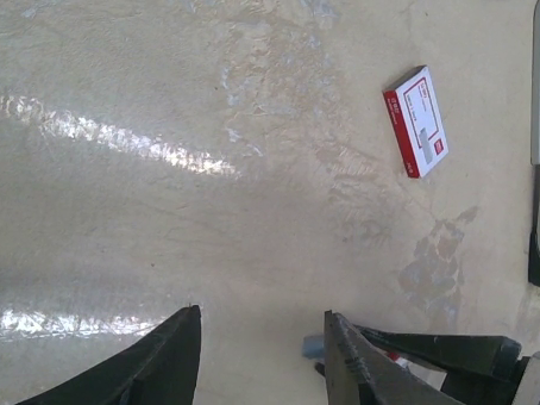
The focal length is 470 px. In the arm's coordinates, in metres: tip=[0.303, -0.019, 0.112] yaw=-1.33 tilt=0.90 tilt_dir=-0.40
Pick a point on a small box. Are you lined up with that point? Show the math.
Small box: at (413, 104)
Going straight down, the gripper lands at: (143, 264)
Gap right in the picture ≈ 0.187 m
Gap up in the picture ≈ 0.091 m
Picture right, in the arm's axes = (cos(yaw), sin(yaw)) = (cos(-1.33), sin(-1.33)) = (0.238, -0.971)
Picture up, in the arm's axes = (-sin(yaw), cos(yaw)) = (0.971, 0.238)
Move = gap right * picture right + gap up * picture up = 0.187 * (0.238, -0.971) + 0.091 * (0.971, 0.238) = (0.133, -0.160) m
Goal = tip + move = (0.303, -0.019) + (0.133, -0.160) = (0.436, -0.179) m
Distance to move = sqrt(0.133^2 + (-0.160)^2) = 0.208 m
Lined up (within 0.02 m)? 0.208 >= 0.02, so no
